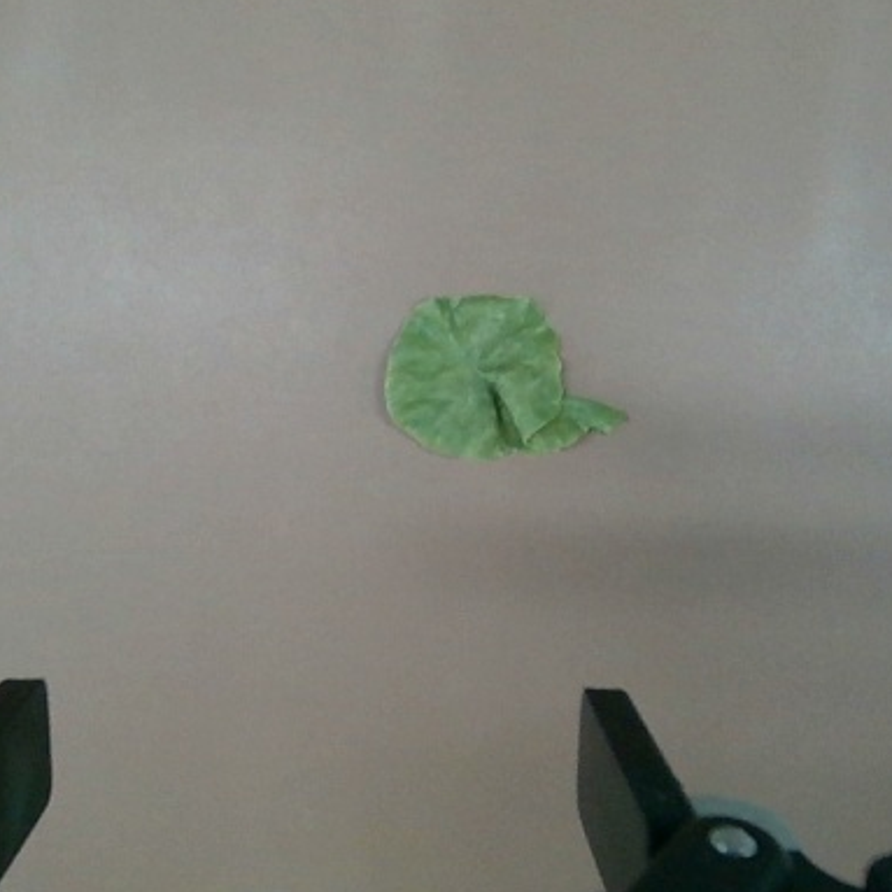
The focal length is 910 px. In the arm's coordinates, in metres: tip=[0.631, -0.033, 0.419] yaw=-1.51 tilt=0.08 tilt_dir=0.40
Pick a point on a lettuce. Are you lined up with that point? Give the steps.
Lettuce: pixel (485, 376)
Where the gripper would land: (375, 477)
Gap right in the image ≈ 0.070 m
Gap up in the image ≈ 0.065 m
Image right, in the arm's axes = (cos(yaw), sin(yaw)) = (cos(-1.51), sin(-1.51)) = (0.061, -0.998)
Image up, in the arm's axes = (-sin(yaw), cos(yaw)) = (0.998, 0.061)
Move = gap right * image right + gap up * image up = 0.070 * (0.061, -0.998) + 0.065 * (0.998, 0.061) = (0.069, -0.066) m
Target = tip + move = (0.631, -0.033) + (0.069, -0.066) = (0.700, -0.099) m
Length of the move = sqrt(0.069^2 + (-0.066)^2) = 0.095 m
Lined up (within 0.02 m)? 0.095 >= 0.02, so no
